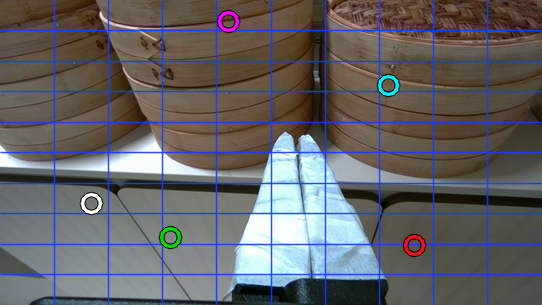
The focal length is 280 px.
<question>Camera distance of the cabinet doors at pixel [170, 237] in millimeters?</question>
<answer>Around 554 mm.</answer>
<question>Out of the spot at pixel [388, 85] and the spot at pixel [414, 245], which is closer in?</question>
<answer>The spot at pixel [388, 85].</answer>
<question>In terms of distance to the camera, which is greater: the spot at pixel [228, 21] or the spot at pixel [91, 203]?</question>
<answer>The spot at pixel [91, 203].</answer>
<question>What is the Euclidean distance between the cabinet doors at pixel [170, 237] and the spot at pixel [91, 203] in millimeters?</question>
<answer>I'd say 156 mm.</answer>
